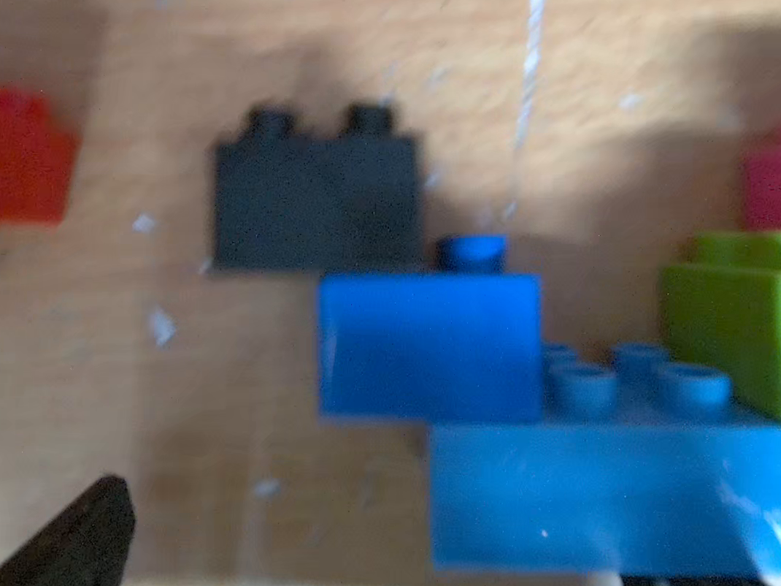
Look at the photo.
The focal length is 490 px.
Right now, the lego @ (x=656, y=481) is 53 mm from the gripper tips.
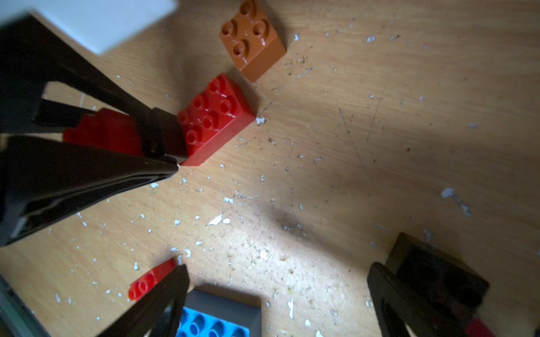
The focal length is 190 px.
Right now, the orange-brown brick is 133 mm from the gripper tips.
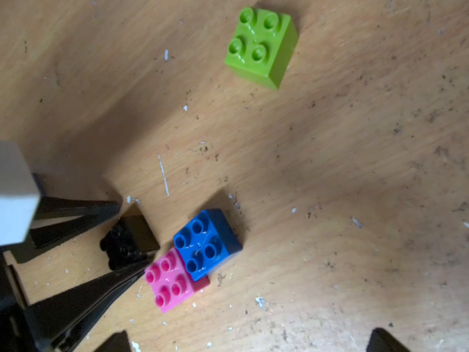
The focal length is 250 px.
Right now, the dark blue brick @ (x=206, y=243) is 69 mm from the gripper tips.
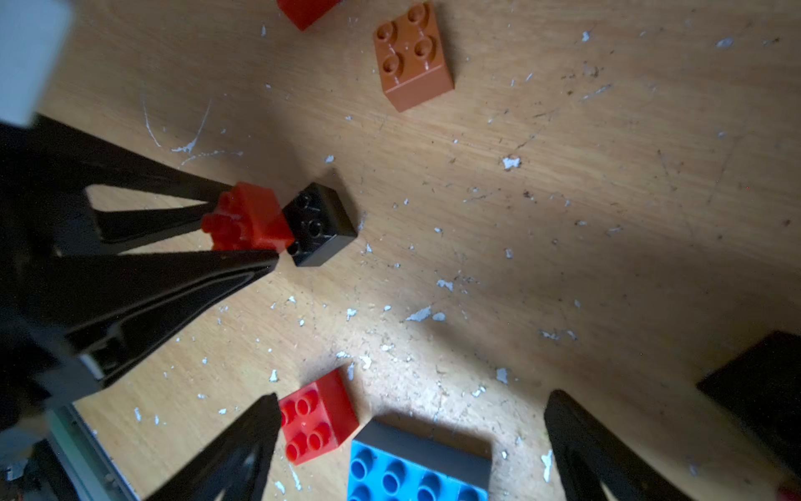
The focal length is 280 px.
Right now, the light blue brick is 49 mm from the gripper tips.
